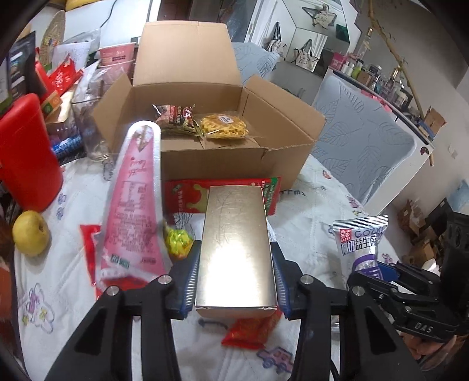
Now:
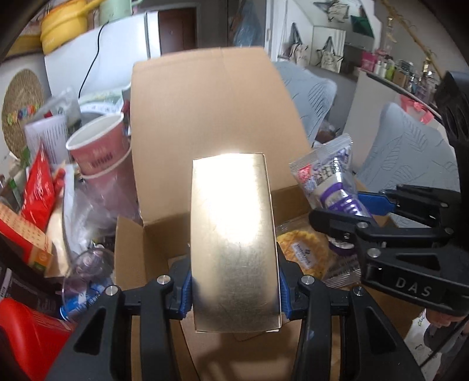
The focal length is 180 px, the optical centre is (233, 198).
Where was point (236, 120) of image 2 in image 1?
[196, 52]
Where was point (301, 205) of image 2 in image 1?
[229, 102]
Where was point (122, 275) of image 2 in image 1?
[121, 81]
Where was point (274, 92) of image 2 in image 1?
[223, 45]
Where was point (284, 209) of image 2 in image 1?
[217, 101]
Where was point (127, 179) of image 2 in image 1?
[129, 70]
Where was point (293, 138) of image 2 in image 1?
[228, 65]
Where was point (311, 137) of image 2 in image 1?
hidden
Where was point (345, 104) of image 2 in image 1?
[311, 98]
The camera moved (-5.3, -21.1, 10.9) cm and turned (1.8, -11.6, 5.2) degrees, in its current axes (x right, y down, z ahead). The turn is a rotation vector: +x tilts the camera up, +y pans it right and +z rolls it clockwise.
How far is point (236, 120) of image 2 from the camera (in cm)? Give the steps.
Same point in image 1: (196, 52)
Lens distortion: too large to triangulate
Estimated depth ≈ 21.0 cm
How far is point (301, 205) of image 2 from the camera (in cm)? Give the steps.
Same point in image 1: (229, 102)
Lens distortion: too large to triangulate
Estimated depth ≈ 25.0 cm
